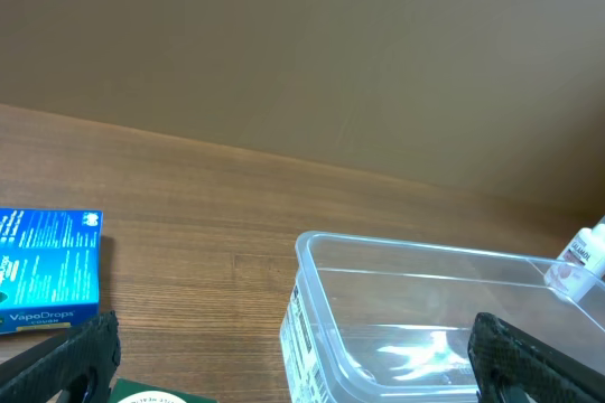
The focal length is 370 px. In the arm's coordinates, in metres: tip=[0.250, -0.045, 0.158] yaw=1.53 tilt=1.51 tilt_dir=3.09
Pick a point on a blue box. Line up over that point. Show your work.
Blue box: pixel (30, 287)
Going straight down, the gripper lands: below the picture
Error right in the picture ≈ -0.147 m
Error up in the picture ≈ 0.119 m
Picture right, in the arm's axes = (cos(yaw), sin(yaw)) = (cos(1.53), sin(1.53)) = (0.041, 0.999)
Picture up, in the arm's axes = (-sin(yaw), cos(yaw)) = (-0.999, 0.041)
Move = error right × picture right + error up × picture up = -0.147 × (0.041, 0.999) + 0.119 × (-0.999, 0.041) = (-0.125, -0.142) m
Target = tip + move = (0.250, -0.045) + (-0.125, -0.142) = (0.125, -0.187) m
Length of the move = √((-0.125)² + (-0.142)²) = 0.189 m
Lined up before moving (within 0.02 m)? 0.189 ≥ 0.02, so no
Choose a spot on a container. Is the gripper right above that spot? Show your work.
Container: pixel (391, 296)
Going straight down, the gripper lands: below the picture
Error right in the picture ≈ 0.133 m
Error up in the picture ≈ 0.187 m
Picture right, in the arm's axes = (cos(yaw), sin(yaw)) = (cos(1.53), sin(1.53)) = (0.041, 0.999)
Picture up, in the arm's axes = (-sin(yaw), cos(yaw)) = (-0.999, 0.041)
Move = error right × picture right + error up × picture up = 0.133 × (0.041, 0.999) + 0.187 × (-0.999, 0.041) = (-0.181, 0.141) m
Target = tip + move = (0.250, -0.045) + (-0.181, 0.141) = (0.069, 0.096) m
Length of the move = √((-0.181)² + 0.141²) = 0.229 m
Lined up (within 0.02 m)? 0.229 ≥ 0.02, so no
